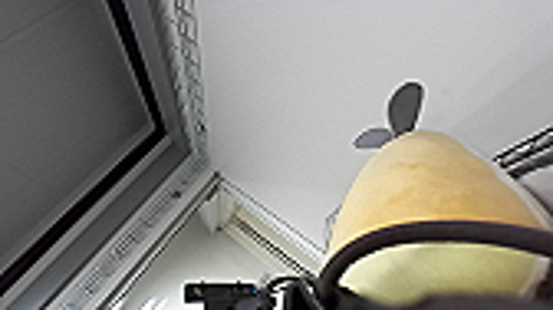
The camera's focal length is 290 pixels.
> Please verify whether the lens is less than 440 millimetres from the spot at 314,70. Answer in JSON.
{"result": false}
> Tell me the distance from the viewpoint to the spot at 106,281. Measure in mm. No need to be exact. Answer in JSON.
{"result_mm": 1411}
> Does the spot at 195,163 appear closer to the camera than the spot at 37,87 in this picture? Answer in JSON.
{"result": false}
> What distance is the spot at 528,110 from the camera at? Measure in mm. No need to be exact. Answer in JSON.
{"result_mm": 467}
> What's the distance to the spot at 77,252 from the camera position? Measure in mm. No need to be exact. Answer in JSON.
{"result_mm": 1441}
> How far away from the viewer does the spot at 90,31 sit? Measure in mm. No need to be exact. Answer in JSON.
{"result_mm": 1130}
